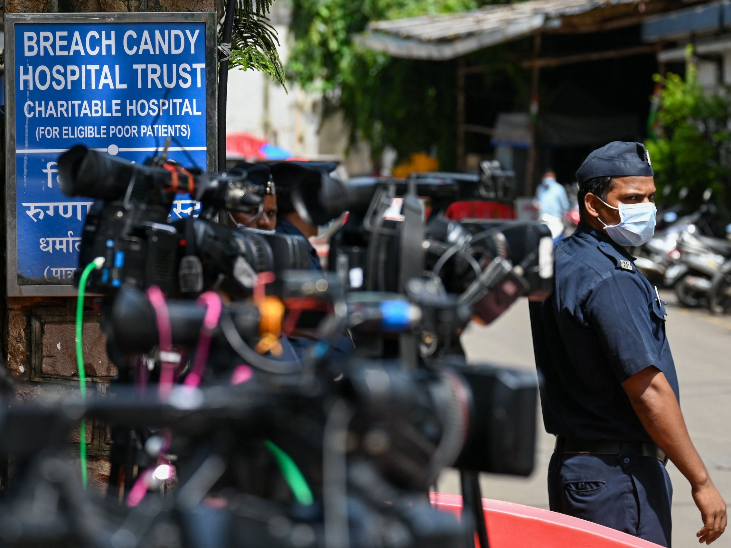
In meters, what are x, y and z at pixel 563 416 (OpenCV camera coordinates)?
(0.65, 0.47, 6.26)

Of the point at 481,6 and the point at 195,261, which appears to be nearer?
the point at 195,261

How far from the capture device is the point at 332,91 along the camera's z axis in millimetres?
44509

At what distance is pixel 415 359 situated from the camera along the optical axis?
3462 millimetres

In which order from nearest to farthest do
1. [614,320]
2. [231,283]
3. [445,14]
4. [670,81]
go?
1. [231,283]
2. [614,320]
3. [670,81]
4. [445,14]

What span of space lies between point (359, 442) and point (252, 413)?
186 millimetres

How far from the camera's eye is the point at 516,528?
5.91 metres

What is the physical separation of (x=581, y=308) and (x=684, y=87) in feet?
76.6

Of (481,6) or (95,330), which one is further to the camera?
(481,6)

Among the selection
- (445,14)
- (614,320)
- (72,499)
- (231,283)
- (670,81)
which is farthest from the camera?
(445,14)

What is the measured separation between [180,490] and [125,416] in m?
0.15

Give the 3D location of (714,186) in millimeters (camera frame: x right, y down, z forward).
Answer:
(5085, -1280, 27734)

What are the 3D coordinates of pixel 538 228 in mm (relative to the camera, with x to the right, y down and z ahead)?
(366, -97, 4036)

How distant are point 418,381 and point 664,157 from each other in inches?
1042

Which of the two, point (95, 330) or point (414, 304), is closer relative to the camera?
point (414, 304)

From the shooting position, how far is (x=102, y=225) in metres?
3.86

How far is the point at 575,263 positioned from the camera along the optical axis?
627cm

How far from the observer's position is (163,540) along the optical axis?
112 inches

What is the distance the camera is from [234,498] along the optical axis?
3090mm

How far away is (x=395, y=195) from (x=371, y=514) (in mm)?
1273

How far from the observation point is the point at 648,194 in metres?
6.36

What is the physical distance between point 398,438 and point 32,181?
411 centimetres

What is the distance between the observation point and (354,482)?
2.89 m
